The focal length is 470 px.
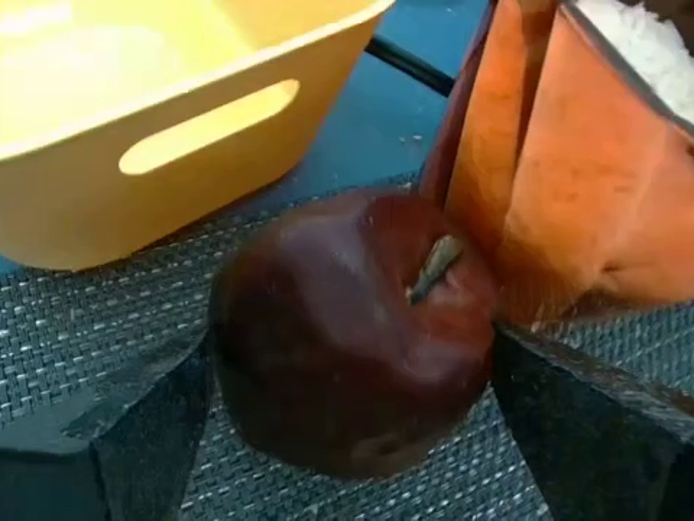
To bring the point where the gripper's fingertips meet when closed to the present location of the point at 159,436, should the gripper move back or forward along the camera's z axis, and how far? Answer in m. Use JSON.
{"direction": "back", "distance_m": 0.033}

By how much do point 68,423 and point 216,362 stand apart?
0.155 feet

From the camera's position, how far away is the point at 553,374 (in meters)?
0.08

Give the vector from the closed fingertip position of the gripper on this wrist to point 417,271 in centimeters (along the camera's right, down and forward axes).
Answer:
(1.3, -1.8, -1.3)

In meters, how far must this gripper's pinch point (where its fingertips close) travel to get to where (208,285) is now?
0.07

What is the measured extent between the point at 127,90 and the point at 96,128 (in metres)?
0.11

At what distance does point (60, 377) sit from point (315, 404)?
0.300ft

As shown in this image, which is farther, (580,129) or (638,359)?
(638,359)

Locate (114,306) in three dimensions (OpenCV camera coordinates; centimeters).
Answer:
(-7.7, 1.5, 14.8)

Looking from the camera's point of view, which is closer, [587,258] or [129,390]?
[129,390]

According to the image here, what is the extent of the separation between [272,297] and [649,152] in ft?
0.22

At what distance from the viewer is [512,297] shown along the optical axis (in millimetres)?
116

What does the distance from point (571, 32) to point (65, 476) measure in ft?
0.30

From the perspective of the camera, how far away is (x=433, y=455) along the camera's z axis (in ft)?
0.52

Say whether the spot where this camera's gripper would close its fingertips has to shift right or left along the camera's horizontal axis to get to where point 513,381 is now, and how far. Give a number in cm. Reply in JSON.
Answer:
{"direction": "right", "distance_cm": 3.2}

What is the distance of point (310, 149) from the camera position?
196 millimetres

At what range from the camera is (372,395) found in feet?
0.29

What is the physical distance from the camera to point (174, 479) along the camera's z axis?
8.4 cm

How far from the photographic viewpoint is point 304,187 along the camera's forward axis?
0.616 feet

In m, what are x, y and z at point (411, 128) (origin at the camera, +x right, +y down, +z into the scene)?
(0.029, -0.060, 0.217)

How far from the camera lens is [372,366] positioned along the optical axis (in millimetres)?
88

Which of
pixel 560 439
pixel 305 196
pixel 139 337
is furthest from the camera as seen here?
pixel 305 196

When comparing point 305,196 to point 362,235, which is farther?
point 305,196

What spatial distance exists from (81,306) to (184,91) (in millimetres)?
89

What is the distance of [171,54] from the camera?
194mm

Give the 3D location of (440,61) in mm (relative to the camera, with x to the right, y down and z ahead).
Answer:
(46, -100, 241)

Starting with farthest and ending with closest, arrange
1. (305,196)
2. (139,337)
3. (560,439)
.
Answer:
(305,196) → (139,337) → (560,439)
